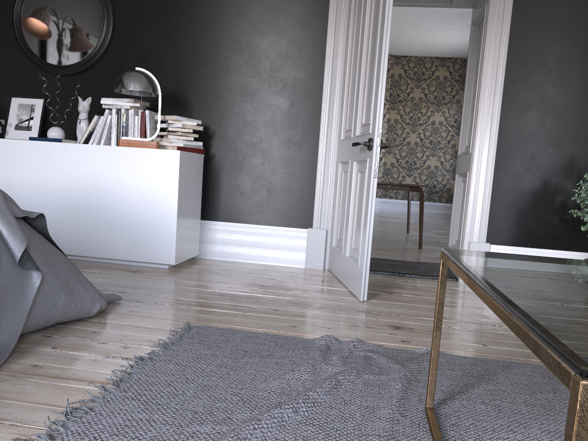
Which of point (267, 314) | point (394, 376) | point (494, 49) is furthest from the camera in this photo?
point (494, 49)

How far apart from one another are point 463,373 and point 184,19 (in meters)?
3.56

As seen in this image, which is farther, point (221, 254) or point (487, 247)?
point (221, 254)

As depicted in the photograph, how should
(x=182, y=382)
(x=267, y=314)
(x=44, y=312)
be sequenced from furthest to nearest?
(x=267, y=314) → (x=44, y=312) → (x=182, y=382)

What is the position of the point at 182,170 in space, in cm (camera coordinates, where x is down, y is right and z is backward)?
(-45, -82, -375)

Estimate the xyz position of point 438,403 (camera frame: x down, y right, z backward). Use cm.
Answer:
(61, 51, -178)

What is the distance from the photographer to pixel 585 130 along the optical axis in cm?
389

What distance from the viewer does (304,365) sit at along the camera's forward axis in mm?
2010

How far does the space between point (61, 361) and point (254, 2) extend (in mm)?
3269

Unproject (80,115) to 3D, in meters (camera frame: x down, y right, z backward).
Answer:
(-0.92, -1.72, -4.09)

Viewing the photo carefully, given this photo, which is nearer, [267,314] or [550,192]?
[267,314]

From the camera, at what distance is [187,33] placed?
4.24 meters

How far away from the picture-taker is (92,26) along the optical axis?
14.2 feet

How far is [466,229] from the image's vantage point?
4.09 m

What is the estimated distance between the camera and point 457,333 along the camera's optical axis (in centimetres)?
268

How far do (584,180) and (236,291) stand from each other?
9.19 feet

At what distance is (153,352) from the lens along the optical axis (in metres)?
2.10

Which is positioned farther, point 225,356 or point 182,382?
point 225,356

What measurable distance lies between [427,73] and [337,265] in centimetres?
1009

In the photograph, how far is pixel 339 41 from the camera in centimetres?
407

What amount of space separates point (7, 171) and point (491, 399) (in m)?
3.69

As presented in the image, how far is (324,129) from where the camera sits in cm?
414

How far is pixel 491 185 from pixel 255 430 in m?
3.17
